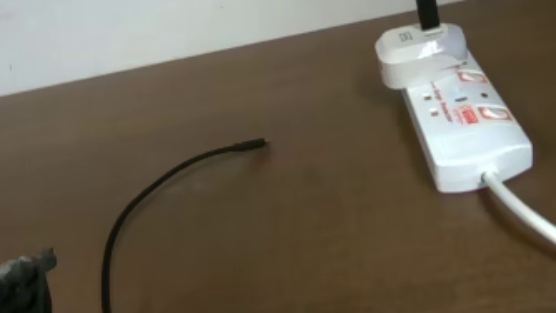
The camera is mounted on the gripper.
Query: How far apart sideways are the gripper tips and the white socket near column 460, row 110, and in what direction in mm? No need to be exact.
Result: 102 millimeters right
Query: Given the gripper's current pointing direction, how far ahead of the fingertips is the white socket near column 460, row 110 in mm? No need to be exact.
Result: 267 millimeters
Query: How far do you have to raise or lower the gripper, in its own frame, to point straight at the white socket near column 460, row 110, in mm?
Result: 98 millimeters down
